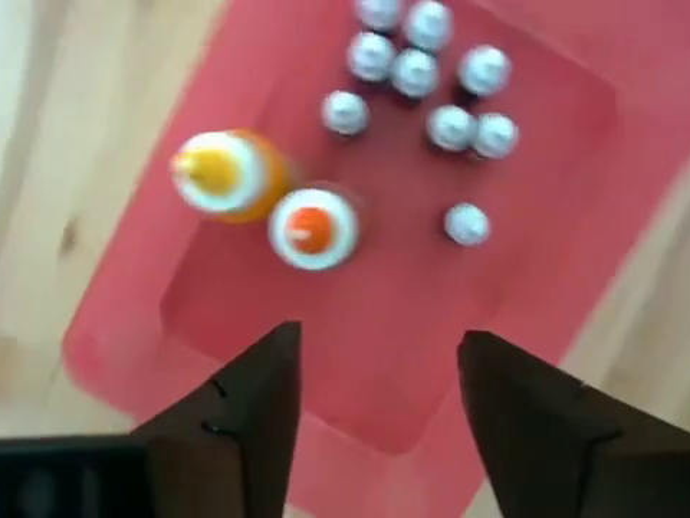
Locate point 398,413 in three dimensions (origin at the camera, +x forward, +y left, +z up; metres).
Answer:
(0.278, -0.032, -0.093)

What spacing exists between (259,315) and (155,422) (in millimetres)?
209

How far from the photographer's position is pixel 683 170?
247mm

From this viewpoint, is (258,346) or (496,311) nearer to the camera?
(258,346)

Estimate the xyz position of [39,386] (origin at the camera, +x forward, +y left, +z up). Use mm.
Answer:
(282, 188, -78)

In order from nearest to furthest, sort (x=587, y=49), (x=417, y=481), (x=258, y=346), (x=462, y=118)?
1. (x=258, y=346)
2. (x=462, y=118)
3. (x=587, y=49)
4. (x=417, y=481)

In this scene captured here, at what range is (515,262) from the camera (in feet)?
0.838

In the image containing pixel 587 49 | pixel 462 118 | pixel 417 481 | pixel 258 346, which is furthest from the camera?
pixel 417 481

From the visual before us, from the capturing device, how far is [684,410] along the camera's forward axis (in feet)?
0.855

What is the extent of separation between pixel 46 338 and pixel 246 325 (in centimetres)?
12.5

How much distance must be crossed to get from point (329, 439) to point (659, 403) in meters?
0.190

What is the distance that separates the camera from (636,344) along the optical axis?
0.848ft

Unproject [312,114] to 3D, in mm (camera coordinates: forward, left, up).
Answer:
(250, 17, 77)

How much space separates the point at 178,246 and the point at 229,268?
33mm

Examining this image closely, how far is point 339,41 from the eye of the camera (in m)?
0.249

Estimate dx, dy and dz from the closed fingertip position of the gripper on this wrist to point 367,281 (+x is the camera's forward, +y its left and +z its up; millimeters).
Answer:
(154, -3, 8)

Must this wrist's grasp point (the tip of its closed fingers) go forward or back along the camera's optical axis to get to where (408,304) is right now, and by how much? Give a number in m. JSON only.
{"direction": "forward", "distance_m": 0.155}

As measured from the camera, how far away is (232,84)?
0.827ft

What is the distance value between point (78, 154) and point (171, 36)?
0.292ft

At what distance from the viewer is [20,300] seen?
279 millimetres

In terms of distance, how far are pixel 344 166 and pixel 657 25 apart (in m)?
0.178

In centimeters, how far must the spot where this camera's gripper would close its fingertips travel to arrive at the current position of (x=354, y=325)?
16.2

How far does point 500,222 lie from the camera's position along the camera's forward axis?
0.830 ft

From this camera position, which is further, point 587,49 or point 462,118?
point 587,49

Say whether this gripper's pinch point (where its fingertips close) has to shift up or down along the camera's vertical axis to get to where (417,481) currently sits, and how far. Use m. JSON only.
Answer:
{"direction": "down", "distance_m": 0.114}

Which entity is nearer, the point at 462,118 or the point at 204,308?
the point at 462,118

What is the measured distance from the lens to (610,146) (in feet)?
0.811
